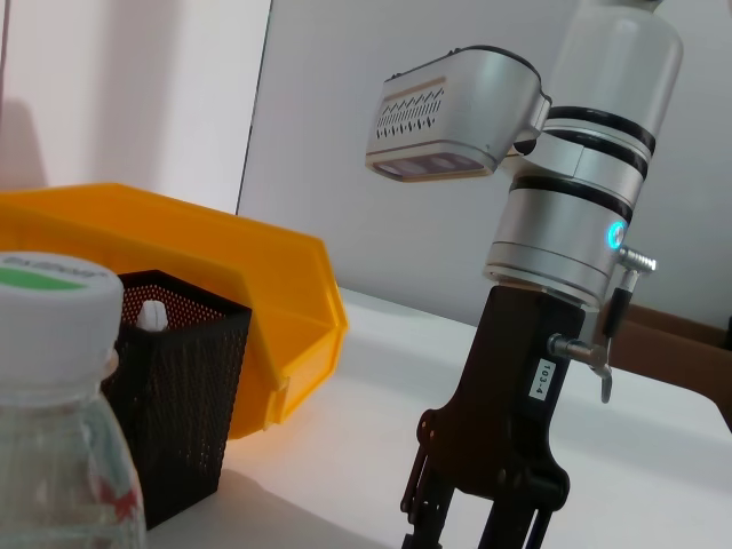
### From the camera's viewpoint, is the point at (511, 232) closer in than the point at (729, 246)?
yes

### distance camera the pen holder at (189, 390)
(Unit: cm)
roughly 34 centimetres

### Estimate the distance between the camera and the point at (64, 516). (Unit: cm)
roughly 14 centimetres

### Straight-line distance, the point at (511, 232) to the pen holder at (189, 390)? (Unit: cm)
roughly 17 centimetres

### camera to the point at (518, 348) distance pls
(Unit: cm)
roughly 30 centimetres

